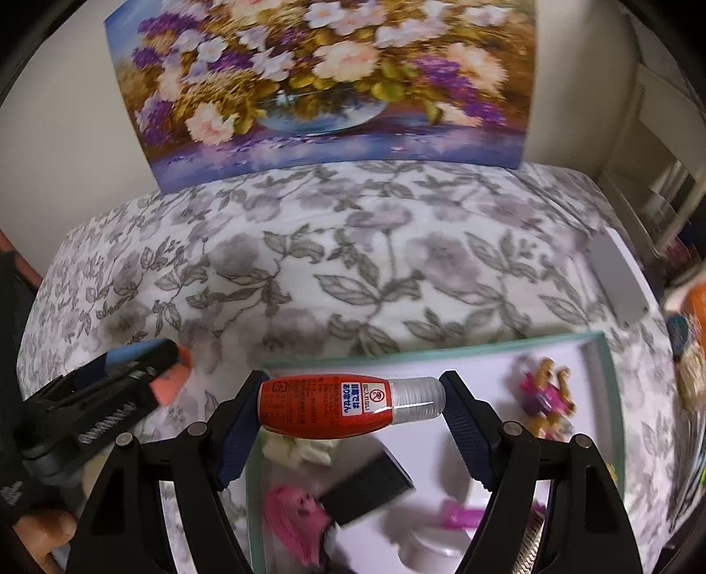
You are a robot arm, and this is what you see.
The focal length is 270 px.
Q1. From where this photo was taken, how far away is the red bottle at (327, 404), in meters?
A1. Roughly 0.096 meters.

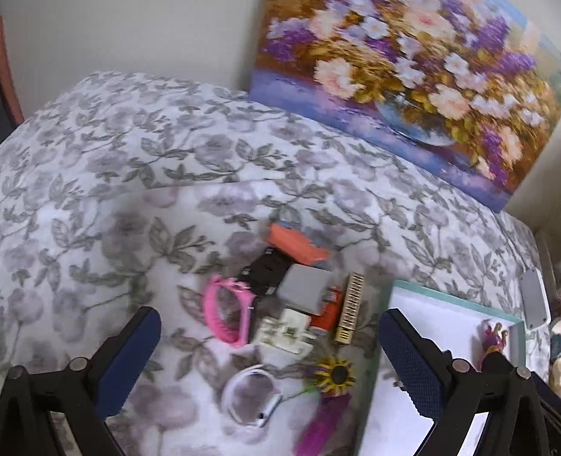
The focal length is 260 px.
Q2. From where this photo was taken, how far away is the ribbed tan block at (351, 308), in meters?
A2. Roughly 0.253 meters.

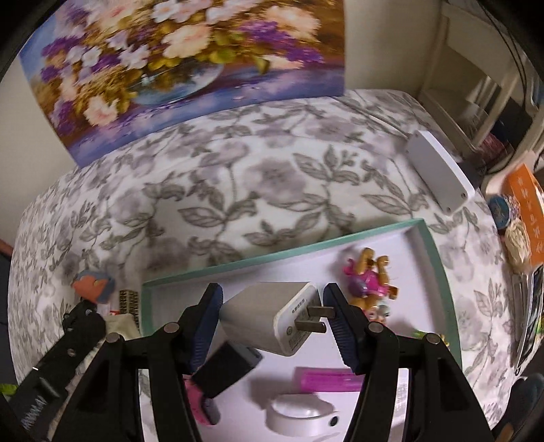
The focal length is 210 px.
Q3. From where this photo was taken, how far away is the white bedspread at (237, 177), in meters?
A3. Roughly 0.244 meters.

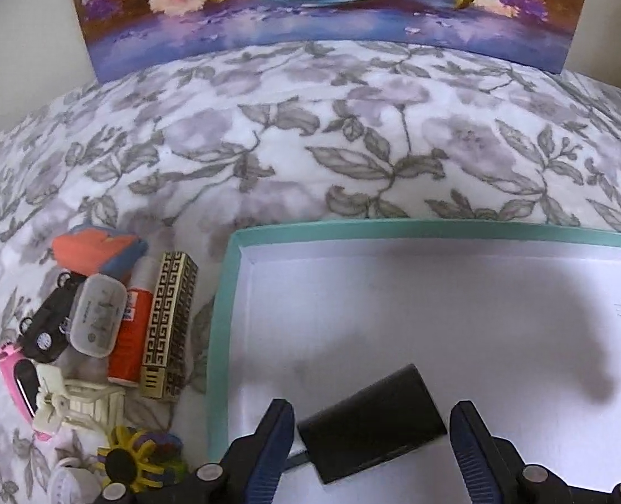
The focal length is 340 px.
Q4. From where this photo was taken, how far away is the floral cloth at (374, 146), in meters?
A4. Roughly 0.234 meters.

